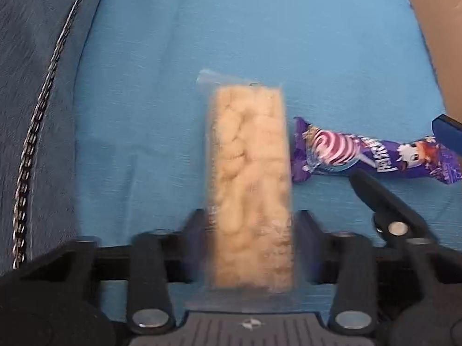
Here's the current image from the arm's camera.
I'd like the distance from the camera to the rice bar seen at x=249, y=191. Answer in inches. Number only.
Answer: 6
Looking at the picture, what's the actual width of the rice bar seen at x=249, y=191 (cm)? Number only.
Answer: 4
